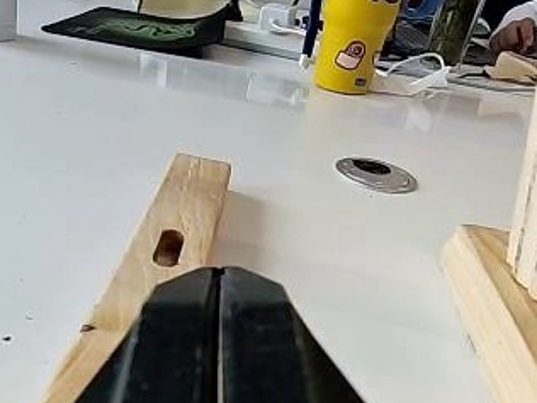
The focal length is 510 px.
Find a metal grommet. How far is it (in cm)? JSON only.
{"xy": [378, 175], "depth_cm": 36.9}
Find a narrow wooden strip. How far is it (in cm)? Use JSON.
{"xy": [174, 240], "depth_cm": 22.9}
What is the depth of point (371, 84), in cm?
61.7
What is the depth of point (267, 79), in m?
0.613
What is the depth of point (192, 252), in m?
0.214
